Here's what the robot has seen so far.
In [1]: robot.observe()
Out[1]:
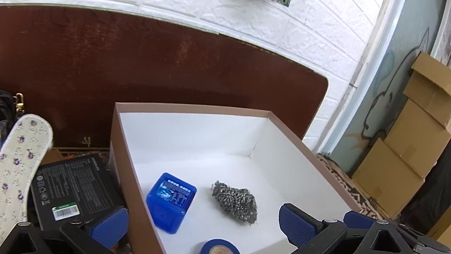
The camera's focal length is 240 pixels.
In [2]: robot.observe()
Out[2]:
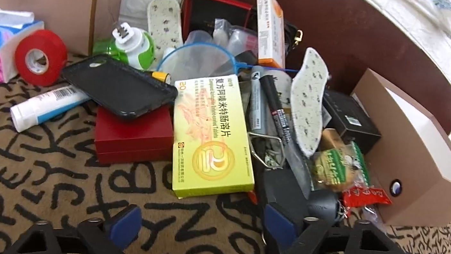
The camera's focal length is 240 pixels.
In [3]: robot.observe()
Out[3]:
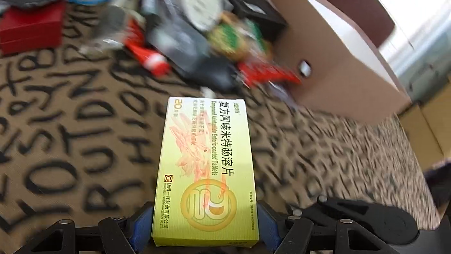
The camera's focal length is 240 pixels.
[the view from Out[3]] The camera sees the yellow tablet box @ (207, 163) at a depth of 15.5 cm.
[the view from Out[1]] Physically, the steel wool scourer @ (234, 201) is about 7.3 cm in length.
